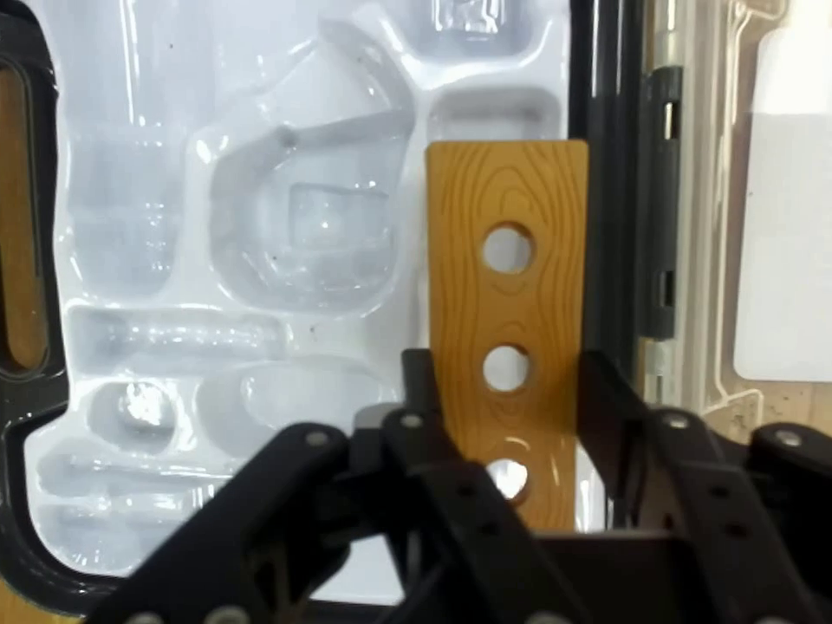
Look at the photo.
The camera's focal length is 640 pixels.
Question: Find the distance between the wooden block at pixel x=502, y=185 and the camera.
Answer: About 15.6 cm.

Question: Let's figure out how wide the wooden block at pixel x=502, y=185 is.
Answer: About 3.8 cm.

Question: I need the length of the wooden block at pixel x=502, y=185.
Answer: About 8.1 cm.

